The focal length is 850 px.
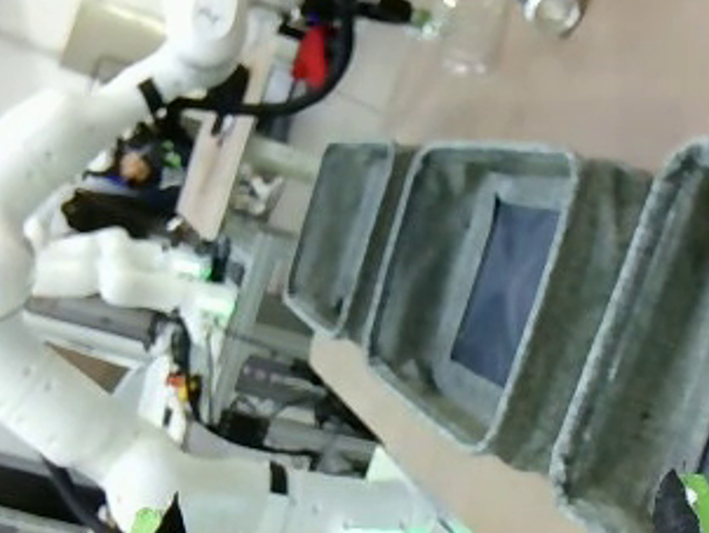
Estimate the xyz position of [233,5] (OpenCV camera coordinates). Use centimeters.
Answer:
(-14.7, -31.3, 99.2)

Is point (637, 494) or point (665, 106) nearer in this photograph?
point (637, 494)

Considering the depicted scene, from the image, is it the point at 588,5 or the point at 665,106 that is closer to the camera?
the point at 665,106

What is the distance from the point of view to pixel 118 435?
98.6 cm

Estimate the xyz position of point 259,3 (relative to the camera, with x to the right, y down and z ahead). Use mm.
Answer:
(-120, -326, 1026)

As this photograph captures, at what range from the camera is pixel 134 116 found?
0.99 m

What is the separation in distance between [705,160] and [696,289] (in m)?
0.08

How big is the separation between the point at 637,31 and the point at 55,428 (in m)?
0.74

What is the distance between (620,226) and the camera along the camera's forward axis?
1.801 ft

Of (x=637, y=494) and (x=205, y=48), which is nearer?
(x=637, y=494)

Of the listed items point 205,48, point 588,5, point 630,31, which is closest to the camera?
point 630,31

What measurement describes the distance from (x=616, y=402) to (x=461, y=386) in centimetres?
30.1

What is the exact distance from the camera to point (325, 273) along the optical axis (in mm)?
1155

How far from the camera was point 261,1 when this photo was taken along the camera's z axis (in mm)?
1020

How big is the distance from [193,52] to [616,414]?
0.72 m

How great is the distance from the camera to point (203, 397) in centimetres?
263.4

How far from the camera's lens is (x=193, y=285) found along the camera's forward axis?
259.3 cm

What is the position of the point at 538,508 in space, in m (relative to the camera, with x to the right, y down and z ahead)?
(0.135, 0.178, 0.603)

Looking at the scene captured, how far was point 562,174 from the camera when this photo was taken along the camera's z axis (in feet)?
2.18

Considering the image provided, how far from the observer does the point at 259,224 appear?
288.0 centimetres

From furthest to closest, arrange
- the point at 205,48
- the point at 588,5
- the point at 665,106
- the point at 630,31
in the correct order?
the point at 205,48 > the point at 588,5 > the point at 630,31 > the point at 665,106

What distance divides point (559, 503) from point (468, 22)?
70.9 centimetres

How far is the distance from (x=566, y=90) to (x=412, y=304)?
0.25 metres
